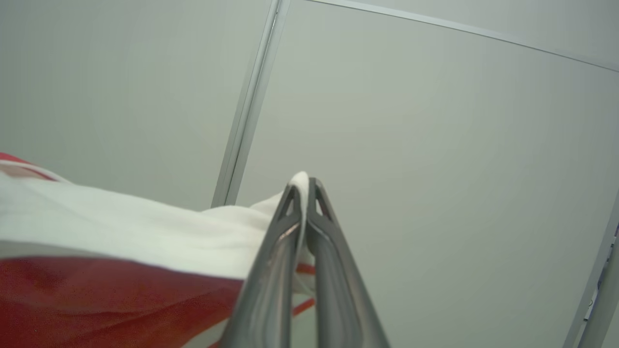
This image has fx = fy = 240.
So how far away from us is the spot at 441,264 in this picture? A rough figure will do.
~65 cm
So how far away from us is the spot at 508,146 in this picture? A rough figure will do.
~63 cm
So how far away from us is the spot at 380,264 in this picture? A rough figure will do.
~66 cm
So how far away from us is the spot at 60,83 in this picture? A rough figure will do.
~70 cm
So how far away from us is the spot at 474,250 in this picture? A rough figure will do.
~64 cm
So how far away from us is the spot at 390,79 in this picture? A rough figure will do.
~65 cm
